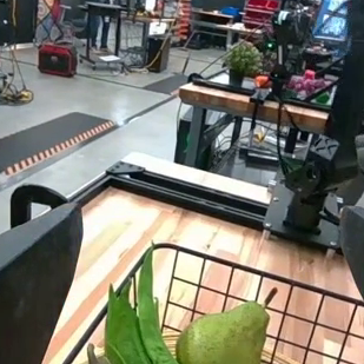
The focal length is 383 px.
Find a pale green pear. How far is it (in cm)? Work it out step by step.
Position in the image: (224, 334)
Endpoints: (180, 333), (267, 333)
Apparent size = 267 - 180 = 87 px
Physical size: about 7.8 cm
Distance from the camera = focal length * physical size / apparent size = 383 * 7.8 / 87 = 34.3 cm
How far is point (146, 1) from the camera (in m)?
5.23
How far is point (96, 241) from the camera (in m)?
0.58
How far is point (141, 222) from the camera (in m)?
0.64
